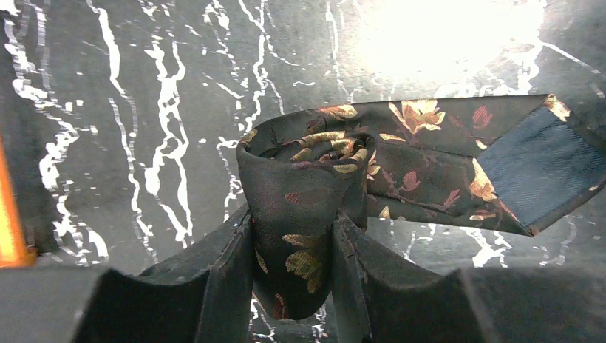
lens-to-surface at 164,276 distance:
7 centimetres
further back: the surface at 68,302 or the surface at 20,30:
The surface at 20,30
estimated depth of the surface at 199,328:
6 centimetres
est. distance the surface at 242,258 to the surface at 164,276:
4 centimetres
